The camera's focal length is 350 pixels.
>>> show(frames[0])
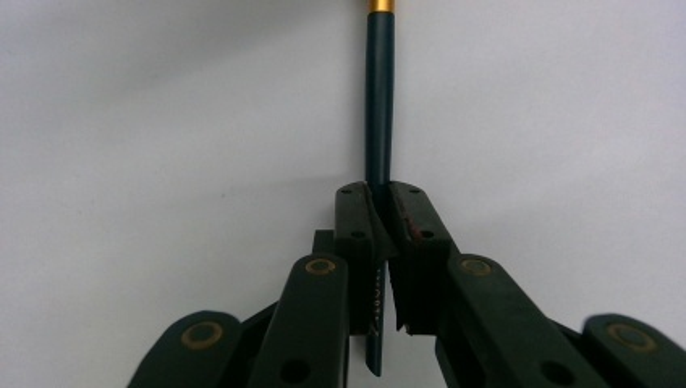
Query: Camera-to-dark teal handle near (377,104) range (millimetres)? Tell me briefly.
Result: I'd say 97mm.
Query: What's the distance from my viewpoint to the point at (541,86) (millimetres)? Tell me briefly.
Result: Depth: 108mm.
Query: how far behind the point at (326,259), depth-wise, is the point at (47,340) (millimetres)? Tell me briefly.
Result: Around 40mm, I think.
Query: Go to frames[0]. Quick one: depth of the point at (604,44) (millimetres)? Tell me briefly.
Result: The camera is 106mm from the point at (604,44).
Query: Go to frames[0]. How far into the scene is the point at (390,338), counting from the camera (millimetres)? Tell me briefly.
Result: It's 113mm away.
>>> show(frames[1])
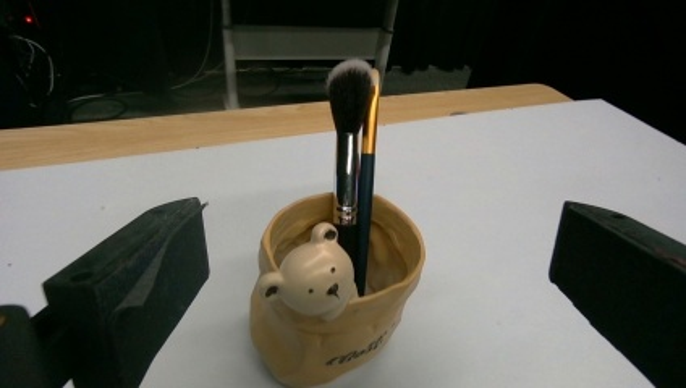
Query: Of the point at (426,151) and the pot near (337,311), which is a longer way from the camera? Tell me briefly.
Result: The farther one is the point at (426,151).
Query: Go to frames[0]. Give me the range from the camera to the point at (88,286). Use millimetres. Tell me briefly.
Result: I'd say 112mm.
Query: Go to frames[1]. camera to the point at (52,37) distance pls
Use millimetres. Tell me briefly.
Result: The point at (52,37) sits about 1355mm away.
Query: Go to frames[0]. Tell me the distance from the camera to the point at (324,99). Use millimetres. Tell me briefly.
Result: The depth is 107mm.
